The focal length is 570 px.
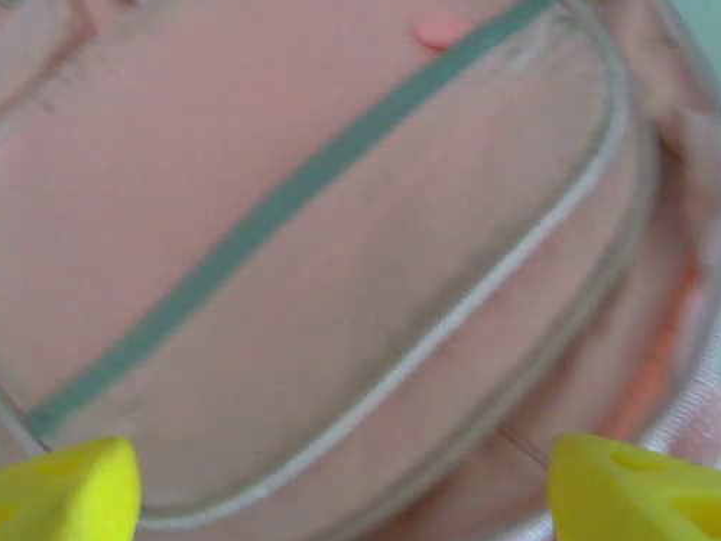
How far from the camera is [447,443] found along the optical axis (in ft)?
0.572

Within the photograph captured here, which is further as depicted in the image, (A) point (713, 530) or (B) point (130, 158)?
(B) point (130, 158)

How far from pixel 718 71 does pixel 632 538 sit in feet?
0.980

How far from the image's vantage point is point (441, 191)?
0.609 feet

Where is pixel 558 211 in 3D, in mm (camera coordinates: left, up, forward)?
(-63, 19, 182)

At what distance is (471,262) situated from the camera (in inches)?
7.09

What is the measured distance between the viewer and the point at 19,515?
0.217ft

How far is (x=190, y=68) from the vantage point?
0.198 m

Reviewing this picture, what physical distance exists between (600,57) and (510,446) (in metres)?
0.134

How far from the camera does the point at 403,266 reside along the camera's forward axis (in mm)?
182

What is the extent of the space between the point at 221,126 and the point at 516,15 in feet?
0.361

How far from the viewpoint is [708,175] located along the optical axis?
0.187 metres

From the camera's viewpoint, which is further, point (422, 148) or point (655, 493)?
point (422, 148)

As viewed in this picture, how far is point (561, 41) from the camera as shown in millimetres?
197

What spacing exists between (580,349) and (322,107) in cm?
11.5

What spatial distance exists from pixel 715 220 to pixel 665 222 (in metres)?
0.014

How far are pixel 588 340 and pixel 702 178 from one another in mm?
65

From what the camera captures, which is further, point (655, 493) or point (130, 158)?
point (130, 158)

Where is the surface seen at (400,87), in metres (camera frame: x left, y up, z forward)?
(-0.014, 0.062, 0.192)

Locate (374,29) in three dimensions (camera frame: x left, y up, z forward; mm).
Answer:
(-5, 83, 194)

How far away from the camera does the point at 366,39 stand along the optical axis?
0.194 meters
